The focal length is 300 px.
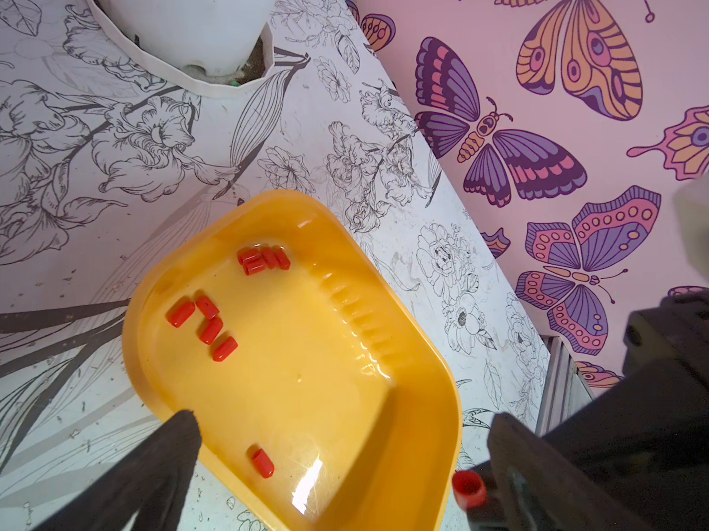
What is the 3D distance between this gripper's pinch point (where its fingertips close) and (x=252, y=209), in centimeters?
14.8

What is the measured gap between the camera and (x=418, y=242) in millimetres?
414

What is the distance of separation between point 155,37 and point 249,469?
0.32 m

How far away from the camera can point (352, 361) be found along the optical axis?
286 mm

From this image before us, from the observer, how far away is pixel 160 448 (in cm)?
7.7

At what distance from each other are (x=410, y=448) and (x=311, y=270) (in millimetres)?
172

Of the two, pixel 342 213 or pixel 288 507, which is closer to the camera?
pixel 288 507

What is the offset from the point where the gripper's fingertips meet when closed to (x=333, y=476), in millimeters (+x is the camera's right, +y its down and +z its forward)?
(-14, 111, 147)

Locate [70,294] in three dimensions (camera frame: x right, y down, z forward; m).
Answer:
(-0.174, 0.017, 0.177)

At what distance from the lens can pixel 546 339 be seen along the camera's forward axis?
0.60m

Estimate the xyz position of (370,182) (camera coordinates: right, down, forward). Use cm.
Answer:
(1.9, -10.2, 38.8)

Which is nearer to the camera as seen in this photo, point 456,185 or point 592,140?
point 592,140

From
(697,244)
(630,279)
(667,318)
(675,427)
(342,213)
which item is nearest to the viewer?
(675,427)

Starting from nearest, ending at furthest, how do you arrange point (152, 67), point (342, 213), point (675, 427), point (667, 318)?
1. point (675, 427)
2. point (667, 318)
3. point (152, 67)
4. point (342, 213)

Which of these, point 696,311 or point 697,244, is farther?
point 697,244

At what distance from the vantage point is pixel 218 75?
278 mm

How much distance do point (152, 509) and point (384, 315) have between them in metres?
0.21

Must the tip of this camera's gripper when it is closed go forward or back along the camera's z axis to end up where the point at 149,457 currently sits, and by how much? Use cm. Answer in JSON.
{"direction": "back", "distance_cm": 2.3}

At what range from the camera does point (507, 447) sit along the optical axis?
89mm

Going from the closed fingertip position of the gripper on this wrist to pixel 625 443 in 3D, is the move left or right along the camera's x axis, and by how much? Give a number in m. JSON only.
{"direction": "right", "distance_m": 0.086}

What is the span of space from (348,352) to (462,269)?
0.843ft

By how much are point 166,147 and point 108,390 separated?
173mm

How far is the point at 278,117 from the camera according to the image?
322 mm

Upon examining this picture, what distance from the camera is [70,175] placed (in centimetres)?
19.3

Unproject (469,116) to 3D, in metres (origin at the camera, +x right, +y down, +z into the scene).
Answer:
(0.197, -0.240, 0.515)

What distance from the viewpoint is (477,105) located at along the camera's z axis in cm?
50.1

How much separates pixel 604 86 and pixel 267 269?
0.49 meters
